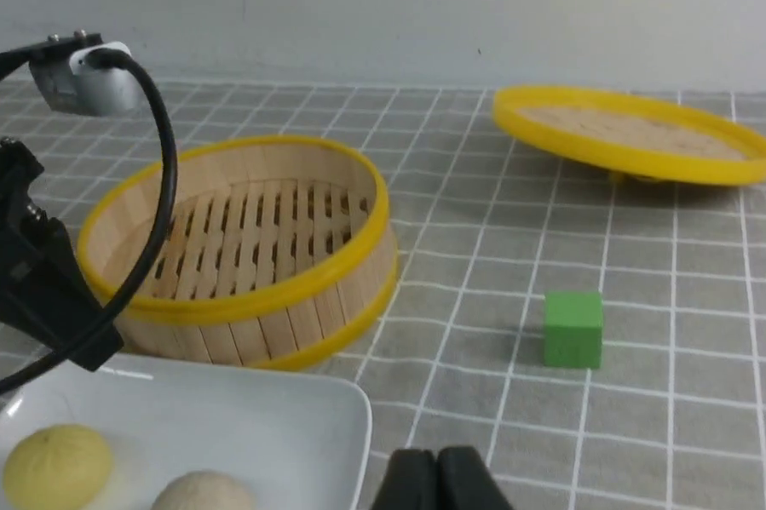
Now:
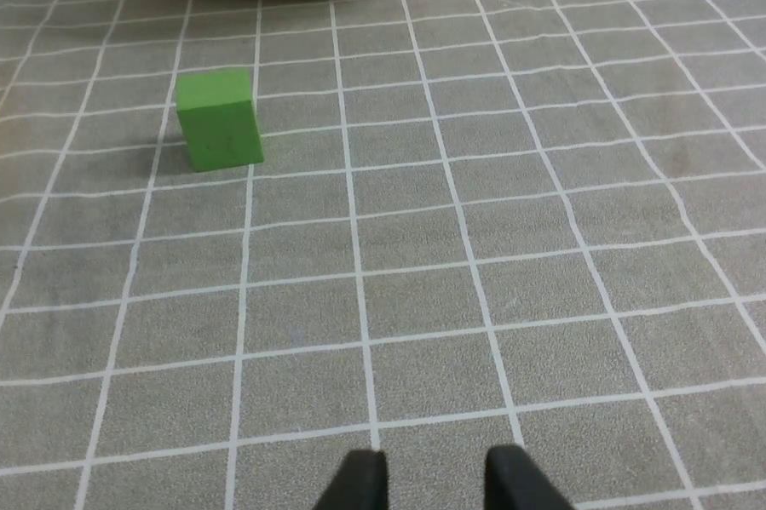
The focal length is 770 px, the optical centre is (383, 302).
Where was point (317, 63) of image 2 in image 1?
[655, 276]
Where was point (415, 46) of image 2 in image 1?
[747, 274]
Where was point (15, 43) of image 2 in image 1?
[418, 209]
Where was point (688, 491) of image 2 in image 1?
out of view
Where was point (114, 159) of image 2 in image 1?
[484, 340]
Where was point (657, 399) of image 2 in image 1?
out of view
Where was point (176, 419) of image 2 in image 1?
out of view
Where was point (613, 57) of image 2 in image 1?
out of view
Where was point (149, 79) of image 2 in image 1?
[516, 266]
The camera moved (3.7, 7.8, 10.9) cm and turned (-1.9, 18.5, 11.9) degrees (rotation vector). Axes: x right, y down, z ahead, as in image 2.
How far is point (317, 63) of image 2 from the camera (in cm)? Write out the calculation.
In image 1: (655, 276)
Lens distortion: small
Corrected for the turn = (655, 276) rotated by (1.9, -18.5, -11.9) degrees = (385, 225)
Shift in y = 225 − 63 = 162 px
Pixels from centre = 225 − 302 = -77 px
Depth = (focal length × move down − pixels from centre × move ahead) / shift = (770 × 7.8 − (-77) × 10.9) / 162 = (6006 − (-839.3)) / 162 = 6845.3 / 162 = 42.3 cm
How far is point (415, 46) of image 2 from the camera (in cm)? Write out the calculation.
In image 1: (747, 274)
Lens distortion: small
Corrected for the turn = (747, 274) rotated by (1.9, -18.5, -11.9) degrees = (462, 208)
Shift in y = 208 − 46 = 162 px
Pixels from centre = 208 − 302 = -94 px
Depth = (focal length × move down − pixels from centre × move ahead) / shift = (770 × 7.8 − (-94) × 10.9) / 162 = (6006 − (-1024.6)) / 162 = 7030.6 / 162 = 43.4 cm
